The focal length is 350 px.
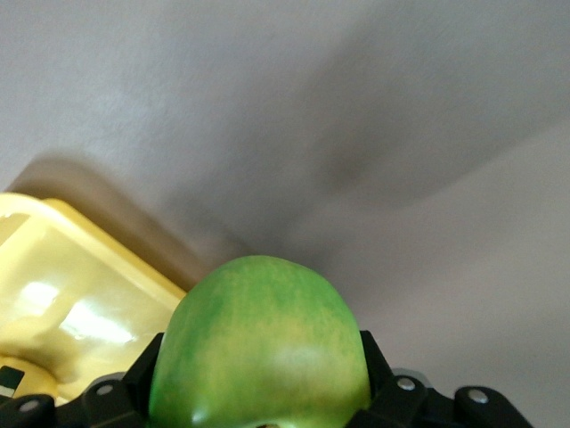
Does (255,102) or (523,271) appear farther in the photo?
(523,271)

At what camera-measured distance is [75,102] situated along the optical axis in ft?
0.66

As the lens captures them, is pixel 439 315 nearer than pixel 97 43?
No

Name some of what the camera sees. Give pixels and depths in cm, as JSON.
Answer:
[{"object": "apple", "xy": [258, 331], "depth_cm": 10.4}, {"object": "tray", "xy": [53, 267], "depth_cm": 28.6}]

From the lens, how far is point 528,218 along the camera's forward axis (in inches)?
8.98

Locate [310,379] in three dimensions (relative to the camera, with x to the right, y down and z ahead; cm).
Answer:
(0.7, 4.9, 10.2)

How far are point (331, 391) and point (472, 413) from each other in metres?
0.04

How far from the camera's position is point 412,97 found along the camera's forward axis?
18.6 cm

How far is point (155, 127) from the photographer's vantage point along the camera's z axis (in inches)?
8.18

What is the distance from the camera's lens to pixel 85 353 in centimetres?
36.9

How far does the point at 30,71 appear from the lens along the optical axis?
0.630ft

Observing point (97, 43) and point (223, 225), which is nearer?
point (97, 43)

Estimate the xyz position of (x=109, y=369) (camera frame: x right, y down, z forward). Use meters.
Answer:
(-0.202, 0.175, 0.387)

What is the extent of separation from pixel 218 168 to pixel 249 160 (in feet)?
0.07

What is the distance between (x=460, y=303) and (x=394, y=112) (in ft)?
0.59

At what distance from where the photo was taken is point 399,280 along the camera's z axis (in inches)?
10.68

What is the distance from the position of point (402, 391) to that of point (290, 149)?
146 mm

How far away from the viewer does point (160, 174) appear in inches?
8.96
